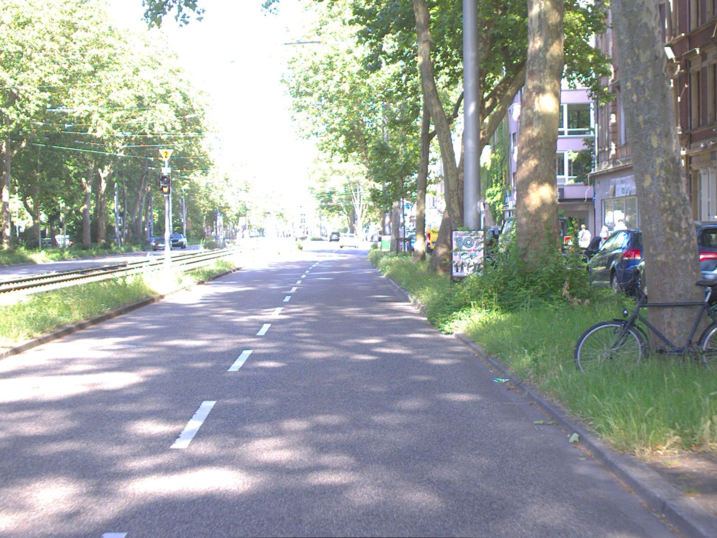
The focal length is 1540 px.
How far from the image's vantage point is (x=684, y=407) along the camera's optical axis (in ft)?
35.3

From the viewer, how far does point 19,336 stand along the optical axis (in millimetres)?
19697

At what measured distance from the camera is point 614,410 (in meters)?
10.9

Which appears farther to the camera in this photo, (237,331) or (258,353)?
(237,331)

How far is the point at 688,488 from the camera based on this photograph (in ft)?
28.7

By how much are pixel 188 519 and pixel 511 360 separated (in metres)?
9.02

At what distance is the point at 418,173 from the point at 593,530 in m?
61.1

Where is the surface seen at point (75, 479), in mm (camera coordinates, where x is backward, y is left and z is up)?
(-9532, 1759, -1299)

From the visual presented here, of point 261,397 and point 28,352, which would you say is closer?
point 261,397

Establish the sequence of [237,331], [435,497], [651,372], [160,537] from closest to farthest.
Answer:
[160,537], [435,497], [651,372], [237,331]

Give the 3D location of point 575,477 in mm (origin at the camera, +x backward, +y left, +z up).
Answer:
(-9698, -1369, -1305)

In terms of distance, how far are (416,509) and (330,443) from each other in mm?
2688

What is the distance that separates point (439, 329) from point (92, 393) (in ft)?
34.3

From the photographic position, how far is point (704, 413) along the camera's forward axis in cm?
1029

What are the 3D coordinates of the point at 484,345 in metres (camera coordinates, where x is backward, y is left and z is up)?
(-19.84, -1.62, -0.98)

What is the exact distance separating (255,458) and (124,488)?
1.44 m

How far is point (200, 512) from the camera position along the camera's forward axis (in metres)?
8.46

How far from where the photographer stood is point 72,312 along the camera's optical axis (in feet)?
83.1

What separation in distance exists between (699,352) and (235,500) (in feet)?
19.4

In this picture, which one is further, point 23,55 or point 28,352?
point 23,55

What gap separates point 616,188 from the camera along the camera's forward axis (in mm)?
74405

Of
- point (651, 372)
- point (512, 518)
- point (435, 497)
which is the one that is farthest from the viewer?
point (651, 372)

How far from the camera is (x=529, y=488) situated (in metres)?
9.31
